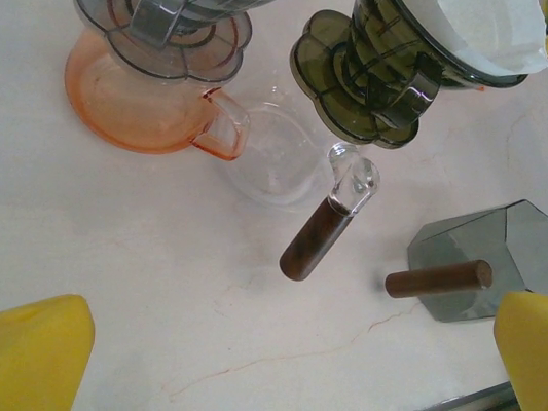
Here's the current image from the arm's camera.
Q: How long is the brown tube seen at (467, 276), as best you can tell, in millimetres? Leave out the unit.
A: 81
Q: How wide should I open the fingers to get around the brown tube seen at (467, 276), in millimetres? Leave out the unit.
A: 17
